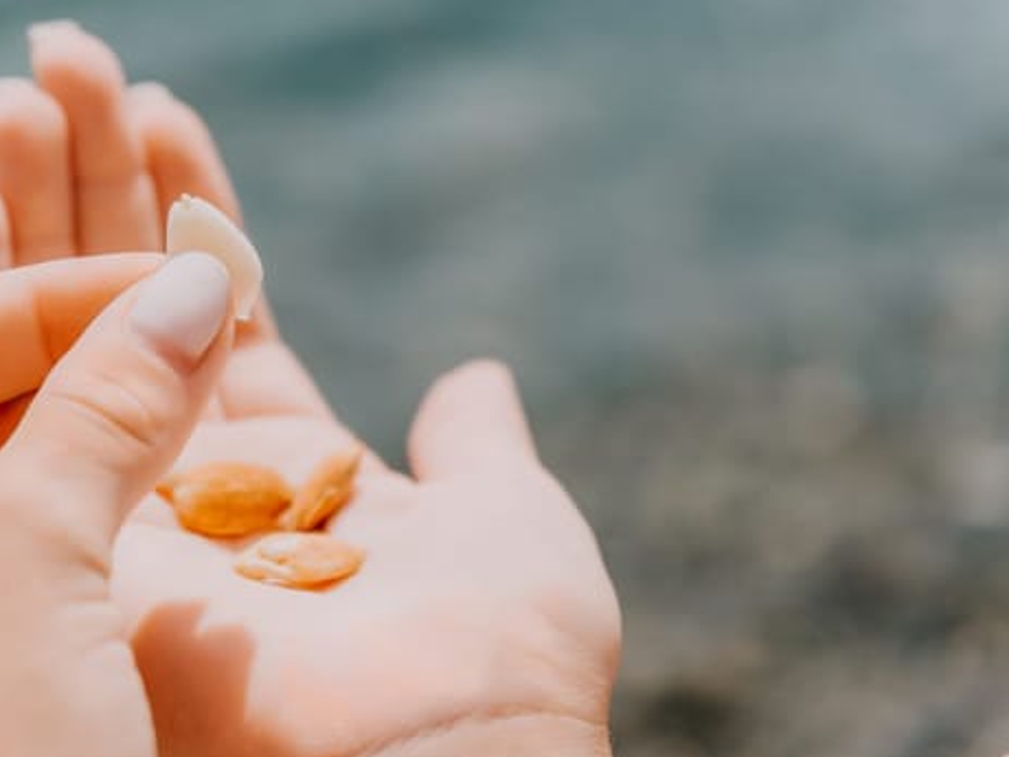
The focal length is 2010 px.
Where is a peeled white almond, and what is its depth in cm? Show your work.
Location: (218, 244)
Edges: (174, 202), (259, 292)
Span in the image = √((259 − 174)² + (292 − 202)²) = 124 px
Real span ≈ 1.8 cm
Depth = focal length × real span ÷ span in the image = 2010 × 1.8 ÷ 124 = 29.2 cm
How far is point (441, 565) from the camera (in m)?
0.341
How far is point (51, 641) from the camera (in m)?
0.263
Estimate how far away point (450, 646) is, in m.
0.320
